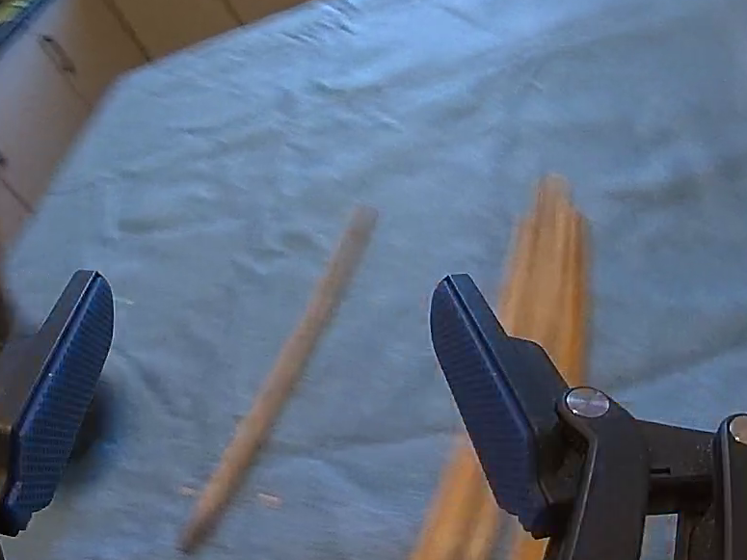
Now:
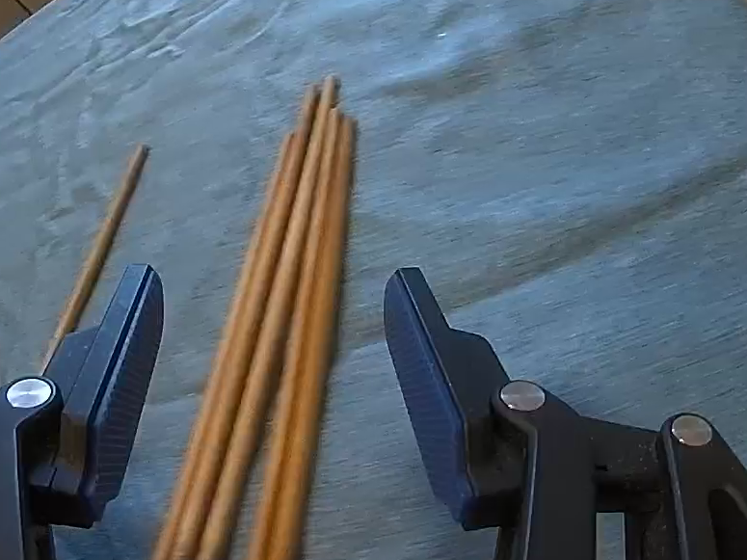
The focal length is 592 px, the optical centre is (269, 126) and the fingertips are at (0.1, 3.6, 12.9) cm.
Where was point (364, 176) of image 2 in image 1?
[596, 261]
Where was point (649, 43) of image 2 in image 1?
out of view
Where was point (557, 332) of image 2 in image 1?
out of view
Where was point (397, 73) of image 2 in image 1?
[618, 181]
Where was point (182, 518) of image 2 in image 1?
[437, 540]
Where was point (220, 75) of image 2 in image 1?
[443, 154]
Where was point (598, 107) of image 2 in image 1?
out of view
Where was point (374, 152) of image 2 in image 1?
[603, 243]
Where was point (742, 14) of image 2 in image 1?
out of view
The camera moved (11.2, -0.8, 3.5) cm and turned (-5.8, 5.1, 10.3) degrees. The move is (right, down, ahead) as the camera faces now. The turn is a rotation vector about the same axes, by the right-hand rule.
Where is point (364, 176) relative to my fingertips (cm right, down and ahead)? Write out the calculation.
Same point in image 1: (596, 261)
Lens distortion: too large to triangulate
Depth by eye ≈ 25.0 cm
Right of the camera = (x - centre x) * depth / focal length = (364 - 269) * 25.0 / 592 = 4.0 cm
Down from the camera = (y - centre y) * depth / focal length = (176 - 126) * 25.0 / 592 = 2.1 cm
From the fingertips = (right, down, depth) - fingertips = (4.0, 2.1, 25.0) - (0.1, 3.6, 12.9) = (3.9, -1.5, 12.1) cm
Would closing now pinch that exact spot? no
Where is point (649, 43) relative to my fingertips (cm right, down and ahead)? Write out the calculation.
Same point in image 1: out of view, so can't triangulate
Depth by eye ≈ 20.2 cm
Right of the camera ≈ 15.3 cm
Down from the camera ≈ -3.4 cm
From the fingertips = (right, down, depth) - fingertips = (15.3, -3.4, 20.2) - (0.1, 3.6, 12.9) = (15.2, -7.0, 7.3) cm
Would closing now pinch that exact spot? no
